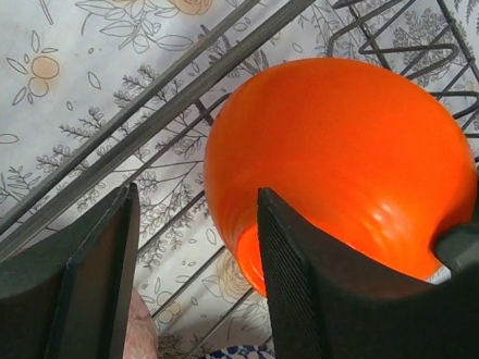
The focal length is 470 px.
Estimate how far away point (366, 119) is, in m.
0.159
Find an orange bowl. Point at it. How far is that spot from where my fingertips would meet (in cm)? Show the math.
Where the fingertips would meet: pixel (194, 192), depth ≈ 14.9 cm
Orange bowl: pixel (332, 133), depth ≈ 15.9 cm
Forward = object depth - fingertip depth = 15.9 - 14.9 = 1.0 cm
Right of the fingertips ≈ 4.7 cm
Down from the fingertips ≈ -1.9 cm
Distance = √(forward² + right² + down²) = √(1.0² + 4.7² + (-1.9)²) = 5.2 cm
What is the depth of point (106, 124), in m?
0.240
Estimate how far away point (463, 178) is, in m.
0.165
